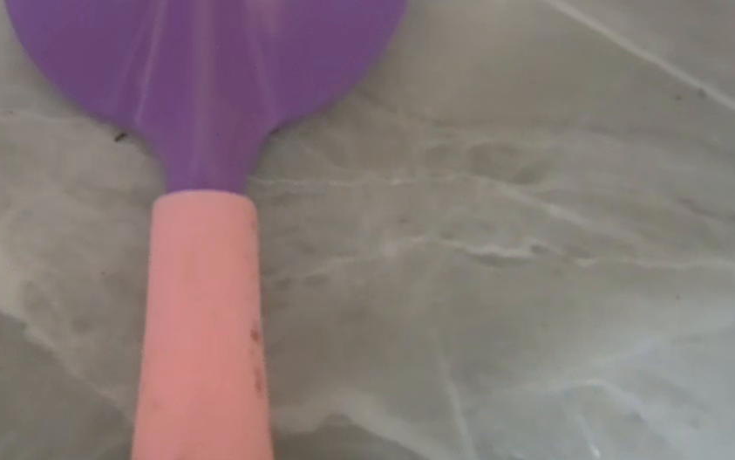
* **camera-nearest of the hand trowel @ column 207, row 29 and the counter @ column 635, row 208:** hand trowel
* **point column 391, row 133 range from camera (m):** 0.109
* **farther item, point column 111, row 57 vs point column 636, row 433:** point column 636, row 433
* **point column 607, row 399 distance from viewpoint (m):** 0.116
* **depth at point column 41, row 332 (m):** 0.094
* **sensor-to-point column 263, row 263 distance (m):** 0.103
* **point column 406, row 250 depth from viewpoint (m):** 0.109
